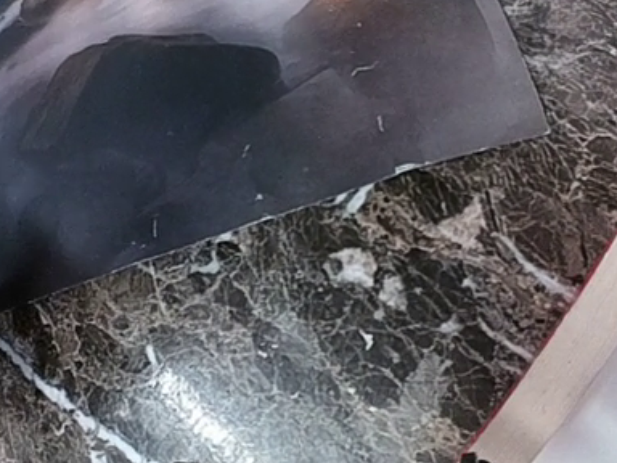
**Question:** how far away is the spot at (506,60) from the camera in this shot
(in cm)
**Answer:** 15.8 centimeters

**Question:** The spot at (486,224) or the spot at (68,256): which one is nearer the camera?
**Answer:** the spot at (486,224)

**Question:** Estimate the camera's range to the spot at (490,18). (in cm)
**Answer:** 16.1 centimeters

**Question:** which of the spot at (79,40) and the spot at (527,356) does the camera see from farther away
**Answer:** the spot at (79,40)

